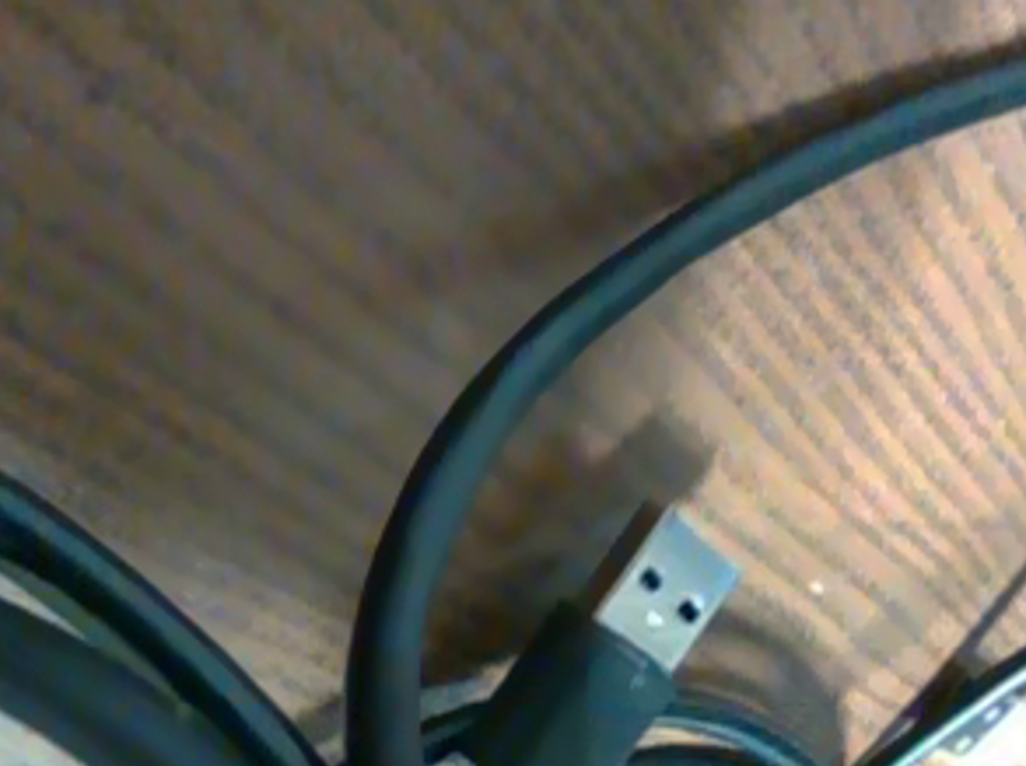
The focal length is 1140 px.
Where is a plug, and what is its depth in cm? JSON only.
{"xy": [583, 701], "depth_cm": 10.7}
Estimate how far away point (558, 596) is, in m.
0.111
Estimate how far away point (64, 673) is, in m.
0.066
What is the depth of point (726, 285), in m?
0.102
